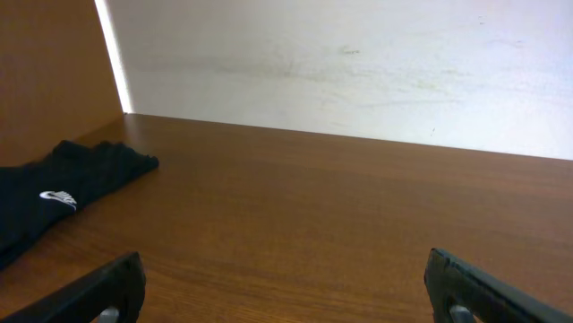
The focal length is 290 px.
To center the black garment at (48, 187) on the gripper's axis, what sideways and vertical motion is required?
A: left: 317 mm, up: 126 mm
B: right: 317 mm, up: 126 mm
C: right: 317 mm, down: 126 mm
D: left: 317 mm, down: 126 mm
D
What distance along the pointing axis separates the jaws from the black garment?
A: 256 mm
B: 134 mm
A
